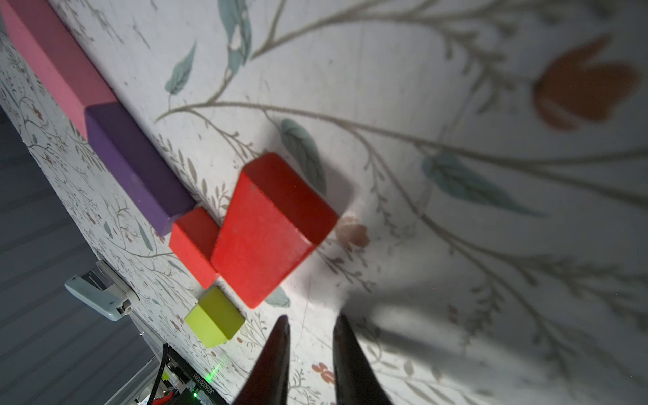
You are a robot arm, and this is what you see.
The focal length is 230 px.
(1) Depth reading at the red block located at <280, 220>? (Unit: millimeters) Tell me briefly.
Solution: The red block located at <280, 220> lies at roughly 62 mm from the camera.
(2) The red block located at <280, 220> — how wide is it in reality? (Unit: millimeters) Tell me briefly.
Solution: The red block located at <280, 220> has a width of 27 mm.
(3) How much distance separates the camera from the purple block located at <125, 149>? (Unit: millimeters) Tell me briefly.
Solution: The purple block located at <125, 149> lies at roughly 106 mm from the camera.
